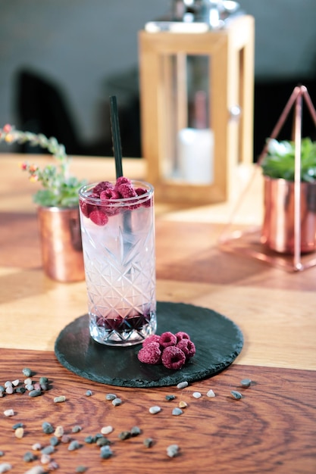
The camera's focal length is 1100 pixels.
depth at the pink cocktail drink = 1019 mm
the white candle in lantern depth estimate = 1431 mm
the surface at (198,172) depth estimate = 1440 mm
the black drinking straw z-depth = 1020 mm
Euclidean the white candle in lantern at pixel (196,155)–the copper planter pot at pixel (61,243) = 323 mm
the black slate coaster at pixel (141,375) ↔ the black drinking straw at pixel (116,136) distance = 221 mm
